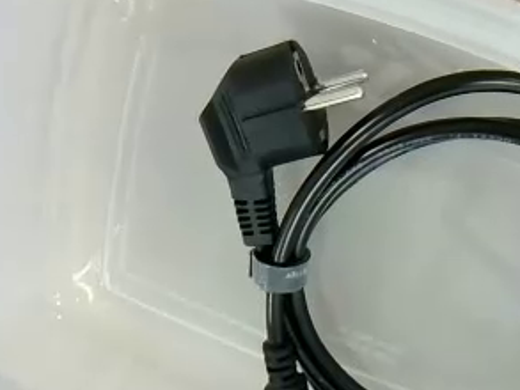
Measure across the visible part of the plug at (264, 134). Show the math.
True size ≈ 3.3 cm
Endpoints: (210, 102), (303, 157)
Size in pixels = √((303 - 210)² + (157 - 102)²) = 108 px
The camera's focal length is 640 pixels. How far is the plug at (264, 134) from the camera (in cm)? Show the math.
Depth = focal length × true size / size in pixels = 640 × 3.3 / 108 = 19.6 cm
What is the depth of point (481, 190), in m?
0.222
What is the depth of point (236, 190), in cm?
21.0
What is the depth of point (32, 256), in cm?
26.8
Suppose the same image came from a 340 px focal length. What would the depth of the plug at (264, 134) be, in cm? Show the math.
Depth = focal length × true size / size in pixels = 340 × 3.3 / 108 = 10.4 cm
